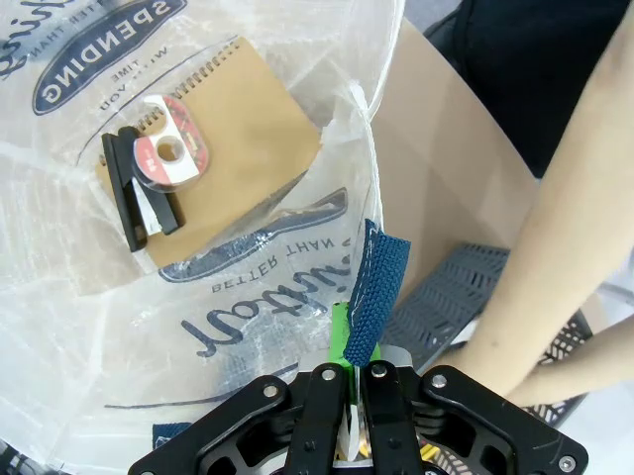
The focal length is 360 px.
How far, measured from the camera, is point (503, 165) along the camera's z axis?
1.294 ft

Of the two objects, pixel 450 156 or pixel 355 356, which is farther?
pixel 450 156

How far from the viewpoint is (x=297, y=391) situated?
0.338 ft

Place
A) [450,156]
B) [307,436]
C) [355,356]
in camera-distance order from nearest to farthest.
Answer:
[307,436] → [355,356] → [450,156]

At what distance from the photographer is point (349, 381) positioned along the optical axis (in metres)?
0.110

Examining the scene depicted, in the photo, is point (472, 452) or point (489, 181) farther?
point (489, 181)

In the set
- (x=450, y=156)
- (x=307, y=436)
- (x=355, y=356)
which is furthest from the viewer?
(x=450, y=156)

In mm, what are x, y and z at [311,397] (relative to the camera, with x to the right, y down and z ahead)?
(-3, 44, 96)

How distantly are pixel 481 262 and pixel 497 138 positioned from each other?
0.526 ft

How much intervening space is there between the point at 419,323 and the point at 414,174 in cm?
15.9

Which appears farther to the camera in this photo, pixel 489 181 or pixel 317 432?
pixel 489 181

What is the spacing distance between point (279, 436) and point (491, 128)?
0.403 meters

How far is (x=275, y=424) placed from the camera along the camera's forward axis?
9.5 cm

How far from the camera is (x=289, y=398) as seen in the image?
0.100m

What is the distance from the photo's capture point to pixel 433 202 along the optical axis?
15.33 inches

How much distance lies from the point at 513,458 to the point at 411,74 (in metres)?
0.372

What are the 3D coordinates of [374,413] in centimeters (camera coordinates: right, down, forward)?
(1.4, 4.4, 8.7)

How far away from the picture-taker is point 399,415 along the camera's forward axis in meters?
0.084

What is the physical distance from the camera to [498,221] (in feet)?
1.331

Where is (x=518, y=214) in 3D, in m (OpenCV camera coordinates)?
(0.249, -0.038, 0.410)

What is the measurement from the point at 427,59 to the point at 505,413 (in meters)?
0.371

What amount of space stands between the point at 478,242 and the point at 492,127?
140 millimetres

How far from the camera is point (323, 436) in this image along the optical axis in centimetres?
8.0
